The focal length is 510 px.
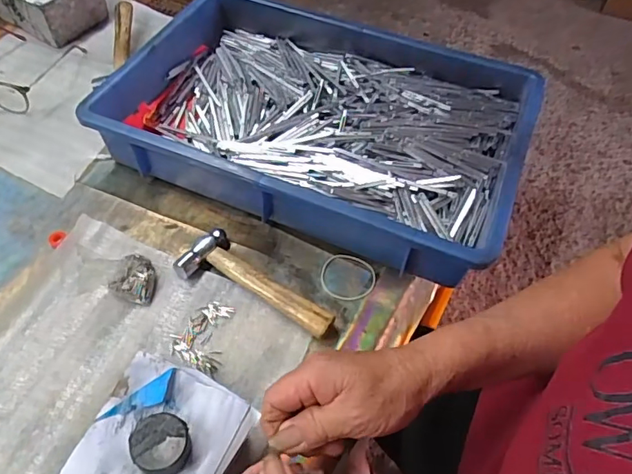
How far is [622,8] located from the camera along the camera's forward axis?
150.5cm

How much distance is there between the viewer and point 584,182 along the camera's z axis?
124.1 cm

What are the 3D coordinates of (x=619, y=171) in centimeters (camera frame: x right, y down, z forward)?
(72.9, -15.9, 125.6)

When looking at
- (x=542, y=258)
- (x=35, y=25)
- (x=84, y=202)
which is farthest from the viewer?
(x=542, y=258)

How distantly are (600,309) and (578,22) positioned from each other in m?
1.453

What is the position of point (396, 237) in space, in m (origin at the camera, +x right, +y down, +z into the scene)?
(0.068, 0.000, 0.438)

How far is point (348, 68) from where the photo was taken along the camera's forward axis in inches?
24.15

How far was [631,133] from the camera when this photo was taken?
131.5 centimetres

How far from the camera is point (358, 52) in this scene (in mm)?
620

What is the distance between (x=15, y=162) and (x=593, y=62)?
1.472 metres

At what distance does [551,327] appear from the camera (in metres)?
0.337

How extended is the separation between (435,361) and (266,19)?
49.5cm

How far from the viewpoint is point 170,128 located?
1.899 feet

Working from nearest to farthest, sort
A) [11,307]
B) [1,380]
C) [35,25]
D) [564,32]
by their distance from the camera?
[1,380] → [11,307] → [35,25] → [564,32]

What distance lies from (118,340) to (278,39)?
42.1 cm

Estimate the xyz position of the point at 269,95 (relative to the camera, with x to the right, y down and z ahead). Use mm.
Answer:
(-57, -169, 605)

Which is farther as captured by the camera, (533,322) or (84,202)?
(84,202)

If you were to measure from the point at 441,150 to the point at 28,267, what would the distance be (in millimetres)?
427

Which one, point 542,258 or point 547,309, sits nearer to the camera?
point 547,309

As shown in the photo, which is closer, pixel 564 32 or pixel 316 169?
pixel 316 169

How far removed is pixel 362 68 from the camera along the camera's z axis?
613 mm

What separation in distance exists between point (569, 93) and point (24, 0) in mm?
1288

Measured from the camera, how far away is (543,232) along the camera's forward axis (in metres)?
1.164
